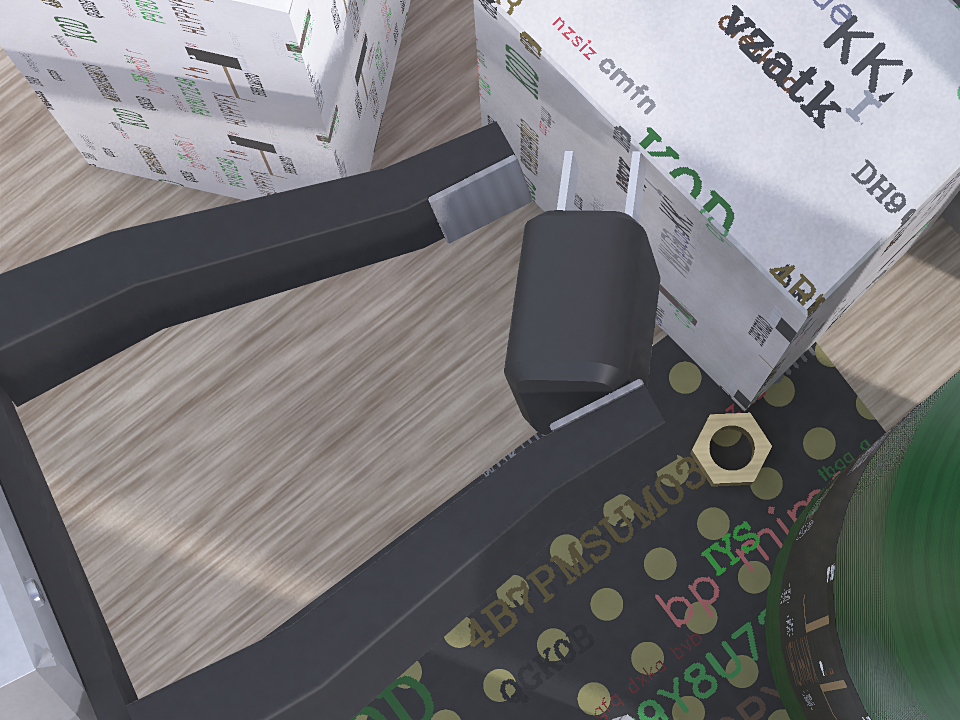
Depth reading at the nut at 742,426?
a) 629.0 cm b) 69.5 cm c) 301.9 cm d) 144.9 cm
b) 69.5 cm
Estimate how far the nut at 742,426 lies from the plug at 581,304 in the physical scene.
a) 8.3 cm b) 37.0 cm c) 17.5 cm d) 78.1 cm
c) 17.5 cm
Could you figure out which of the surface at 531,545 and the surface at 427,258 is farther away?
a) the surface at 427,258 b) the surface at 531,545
a) the surface at 427,258
